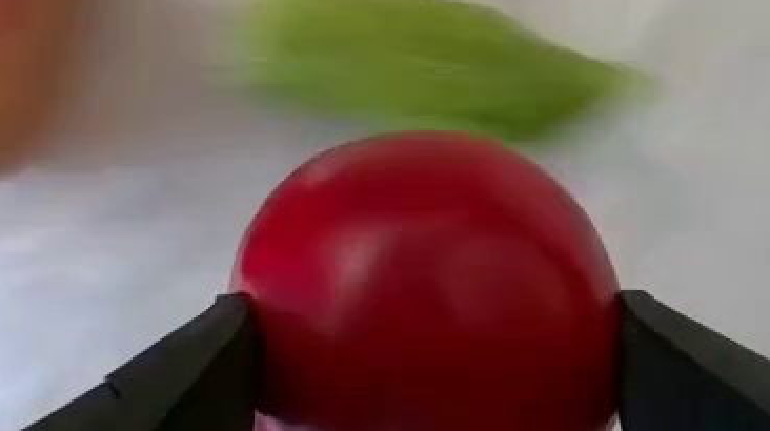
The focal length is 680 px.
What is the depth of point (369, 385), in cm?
9.2
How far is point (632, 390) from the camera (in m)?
0.093
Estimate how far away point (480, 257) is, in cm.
9.3
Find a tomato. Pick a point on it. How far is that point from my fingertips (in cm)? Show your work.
Where the fingertips would meet: at (435, 330), depth: about 11.0 cm
Tomato: at (426, 278), depth: about 9.2 cm
Forward = object depth - fingertip depth = 9.2 - 11.0 = -1.8 cm
Right of the fingertips: about -0.3 cm
Down from the fingertips: about -1.0 cm
Straight-line distance = sqrt(forward^2 + right^2 + down^2) = sqrt((-1.8)^2 + (-0.3)^2 + (-1.0)^2) = 2.1 cm
